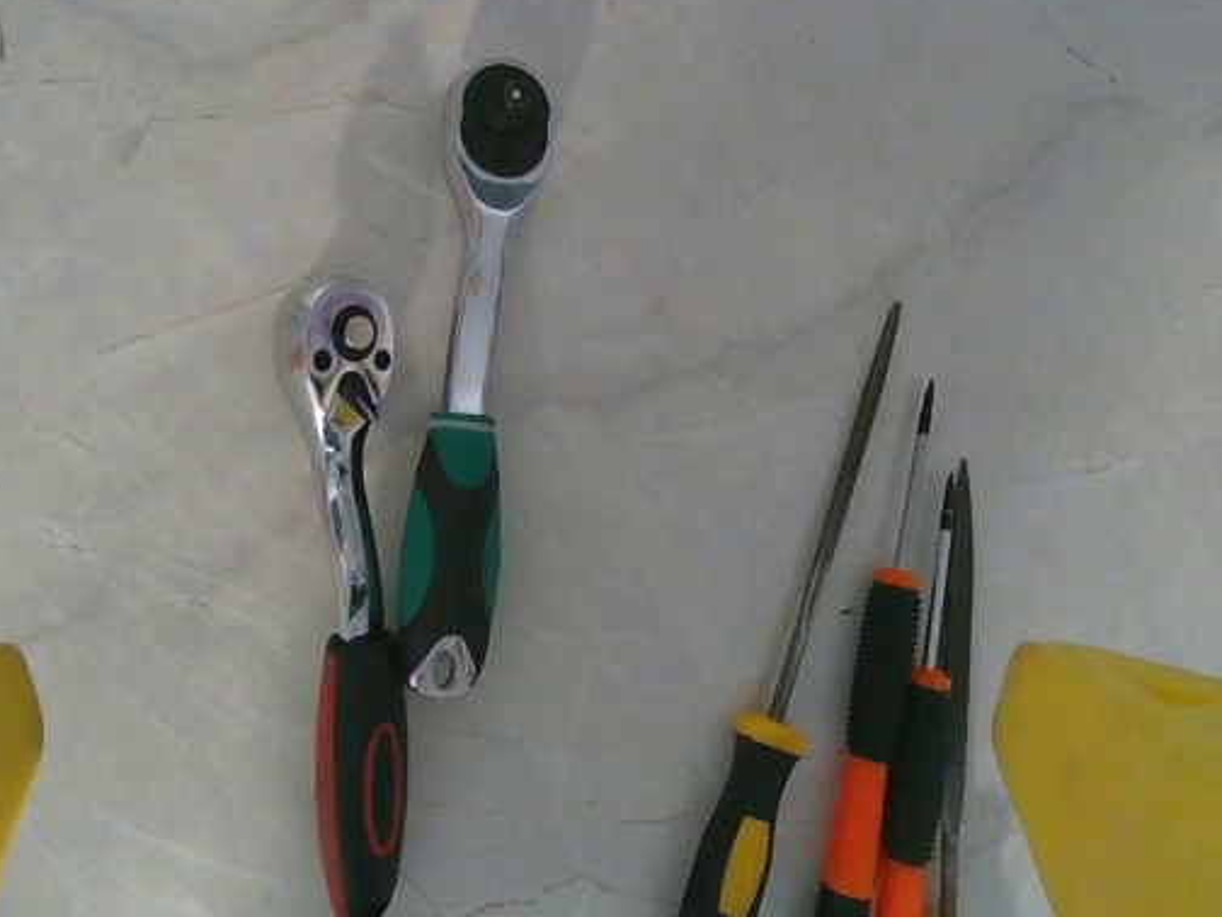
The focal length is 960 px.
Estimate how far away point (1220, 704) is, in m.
0.076
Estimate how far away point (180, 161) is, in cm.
23.9
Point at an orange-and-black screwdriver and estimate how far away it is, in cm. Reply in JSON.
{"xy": [888, 639], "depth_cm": 23.6}
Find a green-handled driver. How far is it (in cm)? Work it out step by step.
Location: (493, 110)
Edge pixels: (442, 697), (503, 62)
Size in the image = sqrt((503 - 442)**2 + (697 - 62)**2) = 638 px
Actual size ~ 15.1 cm
Depth = focal length * actual size / size in the image = 960 * 15.1 / 638 = 22.7 cm
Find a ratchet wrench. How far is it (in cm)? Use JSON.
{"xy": [333, 323], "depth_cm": 21.7}
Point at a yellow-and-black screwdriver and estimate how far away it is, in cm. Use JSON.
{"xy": [762, 753], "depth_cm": 23.0}
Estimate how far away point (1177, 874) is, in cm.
7.0
